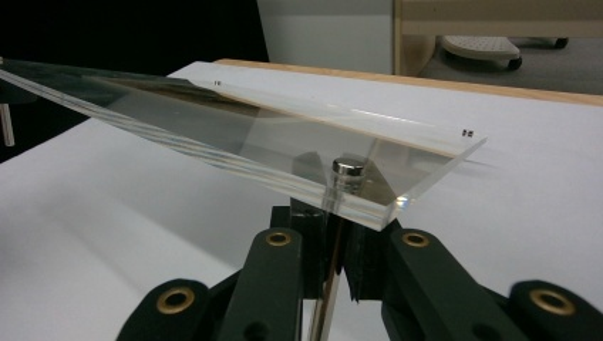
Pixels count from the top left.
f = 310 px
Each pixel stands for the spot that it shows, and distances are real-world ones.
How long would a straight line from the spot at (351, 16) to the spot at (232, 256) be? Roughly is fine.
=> Measured point to point, the spot at (351, 16) and the spot at (232, 256) are 139 cm apart.
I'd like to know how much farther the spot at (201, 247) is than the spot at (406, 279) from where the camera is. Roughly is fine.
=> The depth of the spot at (201, 247) minus the depth of the spot at (406, 279) comes out to 19 cm.
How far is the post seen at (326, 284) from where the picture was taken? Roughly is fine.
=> Looking through the camera, the post seen at (326, 284) is about 9 cm away.
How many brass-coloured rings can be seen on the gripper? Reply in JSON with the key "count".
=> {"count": 4}
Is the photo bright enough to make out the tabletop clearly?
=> Yes, it's well lit
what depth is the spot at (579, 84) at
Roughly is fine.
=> The spot at (579, 84) sits 131 cm from the camera.
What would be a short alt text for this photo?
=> Black gripper reaching toward a clear plastic sheet
